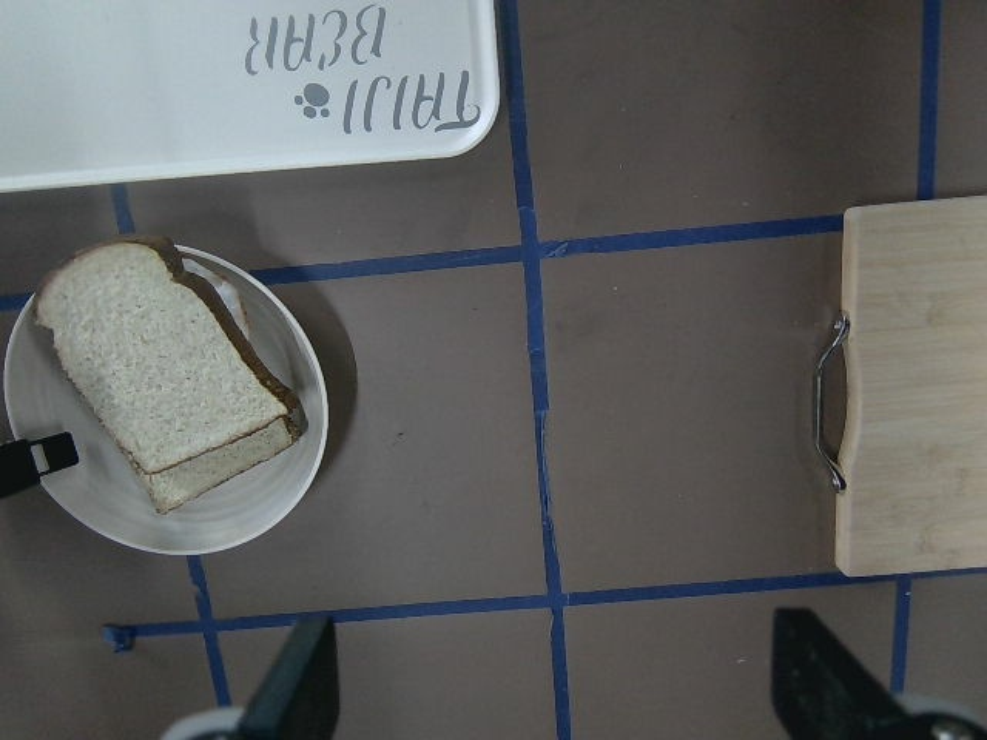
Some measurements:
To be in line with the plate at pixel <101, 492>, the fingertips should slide two hundred seventy-two millimetres left.
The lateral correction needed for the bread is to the left.
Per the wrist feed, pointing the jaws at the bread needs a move up.
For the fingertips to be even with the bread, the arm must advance two hundred seventy millimetres.
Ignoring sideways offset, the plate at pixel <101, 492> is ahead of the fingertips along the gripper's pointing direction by three hundred three millimetres.
